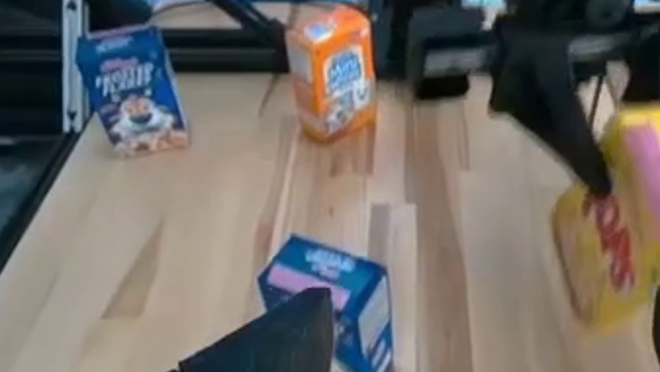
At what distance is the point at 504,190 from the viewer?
0.615 meters

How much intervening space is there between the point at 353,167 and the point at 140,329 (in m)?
0.254

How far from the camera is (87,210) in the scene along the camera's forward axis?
0.654 metres

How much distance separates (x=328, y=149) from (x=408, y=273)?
7.45 inches

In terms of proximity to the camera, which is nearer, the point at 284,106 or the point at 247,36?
the point at 284,106

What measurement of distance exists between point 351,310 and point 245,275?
205 mm

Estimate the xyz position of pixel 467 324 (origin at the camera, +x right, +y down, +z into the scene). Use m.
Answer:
(0.113, 0.114, 0.509)

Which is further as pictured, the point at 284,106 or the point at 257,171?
the point at 284,106

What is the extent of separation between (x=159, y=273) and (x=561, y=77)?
418mm

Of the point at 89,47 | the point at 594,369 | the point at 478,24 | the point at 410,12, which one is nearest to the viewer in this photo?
the point at 478,24

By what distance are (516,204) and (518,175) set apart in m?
0.043

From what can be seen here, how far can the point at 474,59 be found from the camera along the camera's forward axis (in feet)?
0.993

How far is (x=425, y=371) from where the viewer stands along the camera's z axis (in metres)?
0.482

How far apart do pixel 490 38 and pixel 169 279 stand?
15.16 inches

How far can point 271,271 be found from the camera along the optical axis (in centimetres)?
41.3

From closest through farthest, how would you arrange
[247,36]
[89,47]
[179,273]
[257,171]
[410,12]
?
[179,273], [89,47], [257,171], [410,12], [247,36]

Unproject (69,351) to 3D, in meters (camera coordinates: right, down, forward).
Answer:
(-0.202, 0.131, 0.537)

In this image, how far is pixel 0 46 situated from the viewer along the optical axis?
85.9 centimetres

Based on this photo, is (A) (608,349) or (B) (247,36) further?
(B) (247,36)

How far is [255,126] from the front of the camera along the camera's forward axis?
0.727 m

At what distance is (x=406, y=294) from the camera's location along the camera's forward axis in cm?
53.7

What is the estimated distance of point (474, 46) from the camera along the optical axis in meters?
0.298

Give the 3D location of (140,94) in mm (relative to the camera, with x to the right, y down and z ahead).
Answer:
(-180, -88, 659)
